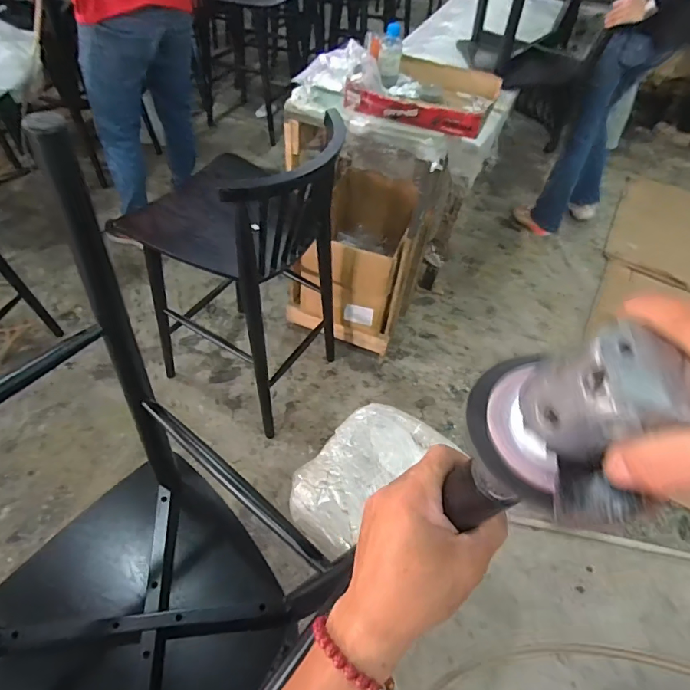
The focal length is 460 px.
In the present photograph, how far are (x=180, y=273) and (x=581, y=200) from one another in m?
1.949

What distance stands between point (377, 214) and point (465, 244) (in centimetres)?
57.0

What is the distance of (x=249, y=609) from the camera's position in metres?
0.684

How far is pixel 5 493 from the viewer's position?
131.2cm

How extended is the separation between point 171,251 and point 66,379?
2.886 feet

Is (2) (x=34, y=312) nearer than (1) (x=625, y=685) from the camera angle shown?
No

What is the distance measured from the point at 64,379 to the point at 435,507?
178.7cm

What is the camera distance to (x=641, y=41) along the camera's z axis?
5.422ft

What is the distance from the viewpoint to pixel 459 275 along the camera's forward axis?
2107 mm

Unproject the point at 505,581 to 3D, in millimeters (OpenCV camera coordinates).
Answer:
(434, 642, 1232)

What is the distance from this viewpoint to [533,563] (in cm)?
129.8

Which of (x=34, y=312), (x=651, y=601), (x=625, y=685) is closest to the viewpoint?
(x=625, y=685)

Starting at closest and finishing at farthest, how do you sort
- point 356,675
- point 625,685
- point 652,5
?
point 356,675
point 625,685
point 652,5

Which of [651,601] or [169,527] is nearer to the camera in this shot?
[169,527]

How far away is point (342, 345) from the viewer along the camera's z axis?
1.785 metres

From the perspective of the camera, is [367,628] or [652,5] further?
[652,5]

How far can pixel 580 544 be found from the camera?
134.3cm

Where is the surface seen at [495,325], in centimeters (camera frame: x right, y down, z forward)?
(60.5, -7.6, 187.8)

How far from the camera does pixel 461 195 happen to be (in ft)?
5.295

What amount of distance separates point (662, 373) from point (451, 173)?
1494mm

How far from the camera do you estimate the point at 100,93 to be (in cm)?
154.7

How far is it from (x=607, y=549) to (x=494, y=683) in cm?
51.9

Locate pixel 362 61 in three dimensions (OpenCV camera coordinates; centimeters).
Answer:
(3.9, -67.5, 112.6)
